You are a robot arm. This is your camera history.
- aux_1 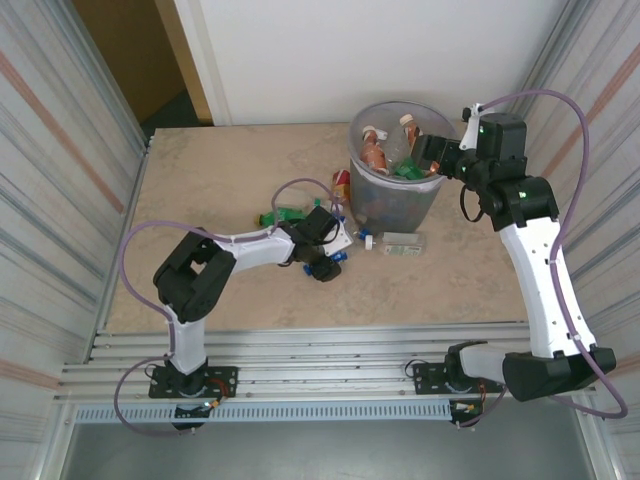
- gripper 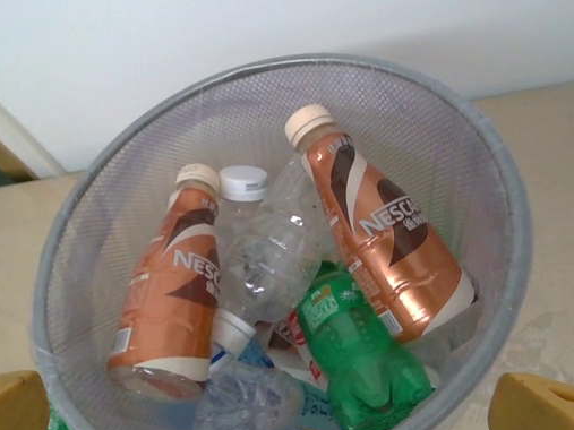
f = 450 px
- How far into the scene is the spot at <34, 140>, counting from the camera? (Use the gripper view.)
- 74.0 cm
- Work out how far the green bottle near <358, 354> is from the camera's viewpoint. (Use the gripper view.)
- 27.1 cm
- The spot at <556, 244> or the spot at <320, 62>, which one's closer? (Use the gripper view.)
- the spot at <320, 62>
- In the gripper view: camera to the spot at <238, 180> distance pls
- 34.0 cm
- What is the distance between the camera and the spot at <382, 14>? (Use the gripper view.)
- 53.8 cm
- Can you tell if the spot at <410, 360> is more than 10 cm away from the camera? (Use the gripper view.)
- yes
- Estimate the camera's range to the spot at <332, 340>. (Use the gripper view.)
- 28.9 cm
